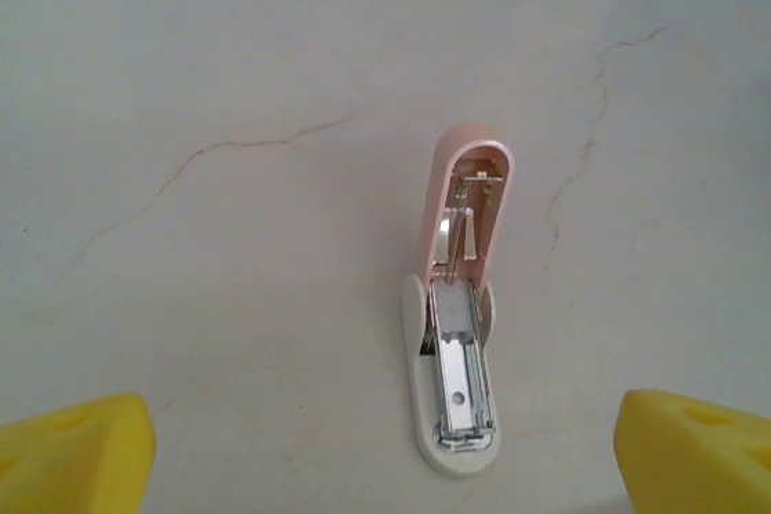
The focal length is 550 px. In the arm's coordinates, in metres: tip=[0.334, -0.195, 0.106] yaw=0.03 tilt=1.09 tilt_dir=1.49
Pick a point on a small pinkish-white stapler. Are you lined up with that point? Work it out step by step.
Small pinkish-white stapler: at (446, 297)
Spot straight below the gripper: (326, 502)
Error right in the image ≈ 0.036 m
Error up in the image ≈ 0.062 m
Image right, in the arm's axes = (cos(yaw), sin(yaw)) = (cos(0.03), sin(0.03)) = (1.000, 0.030)
Image up, in the arm's axes = (-sin(yaw), cos(yaw)) = (-0.030, 1.000)
Move = error right · image right + error up · image up = 0.036 · (1.000, 0.030) + 0.062 · (-0.030, 1.000) = (0.034, 0.063) m
New position = tip + move = (0.334, -0.195) + (0.034, 0.063) = (0.368, -0.132) m
Length of the move = √(0.034² + 0.063²) = 0.072 m
Lined up (within 0.02 m)? 0.072 ≥ 0.02, so no
